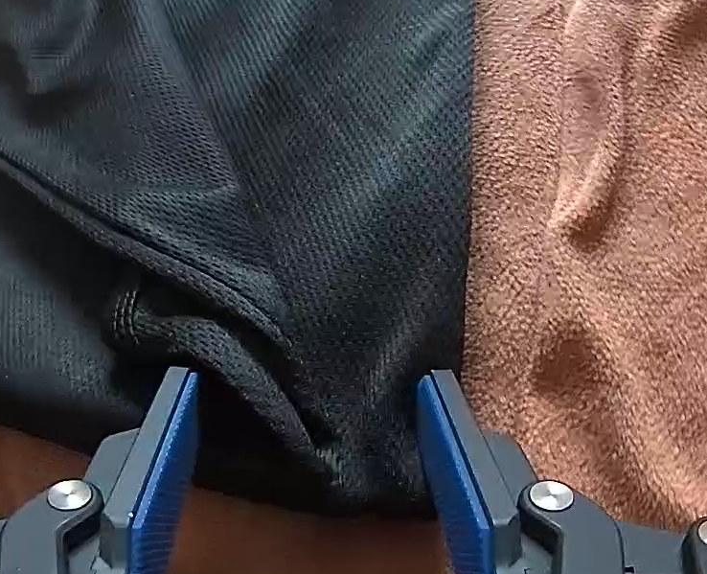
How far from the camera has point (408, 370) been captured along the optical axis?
0.146m

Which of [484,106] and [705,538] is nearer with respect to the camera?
[705,538]

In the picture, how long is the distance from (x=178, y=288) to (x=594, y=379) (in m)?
0.108

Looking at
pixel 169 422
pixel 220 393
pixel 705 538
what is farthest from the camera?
pixel 220 393

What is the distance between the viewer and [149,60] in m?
0.183

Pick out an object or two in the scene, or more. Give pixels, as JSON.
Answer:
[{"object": "black mesh garment", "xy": [220, 85]}]

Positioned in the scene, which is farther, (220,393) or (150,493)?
(220,393)

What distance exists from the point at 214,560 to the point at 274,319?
2.89 inches

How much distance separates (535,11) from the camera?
7.30 inches

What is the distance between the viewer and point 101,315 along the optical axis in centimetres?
16.1

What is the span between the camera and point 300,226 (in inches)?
6.37

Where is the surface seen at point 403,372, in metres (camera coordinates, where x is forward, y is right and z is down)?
(0.146, 0.012, 0.021)

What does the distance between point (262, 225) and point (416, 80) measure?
6.4 centimetres

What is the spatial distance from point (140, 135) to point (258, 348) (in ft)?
0.265

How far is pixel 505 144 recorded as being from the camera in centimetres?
17.2

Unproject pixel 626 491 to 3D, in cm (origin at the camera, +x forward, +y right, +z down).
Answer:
(13.2, 6.7, 5.1)

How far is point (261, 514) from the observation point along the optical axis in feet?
0.508

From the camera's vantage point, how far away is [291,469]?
0.138 metres
